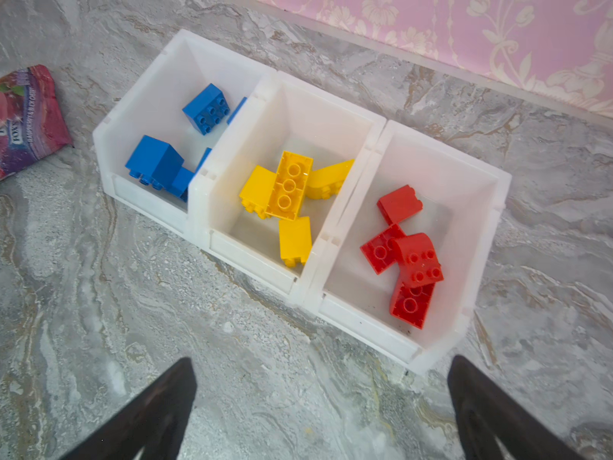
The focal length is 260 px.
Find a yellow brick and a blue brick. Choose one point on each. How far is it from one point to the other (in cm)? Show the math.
Yellow brick: at (295, 240), depth ≈ 25.9 cm
Blue brick: at (206, 110), depth ≈ 30.9 cm
Offset across the image ≈ 18.0 cm
Depth offset = 30.9 − 25.9 = 5.0 cm
Straight-line distance = √(offset across the image² + depth offset²) = √(18.0² + 5.0²) = 18.7 cm
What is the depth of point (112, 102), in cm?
34.9
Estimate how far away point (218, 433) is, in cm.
24.1
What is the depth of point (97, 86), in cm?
35.6
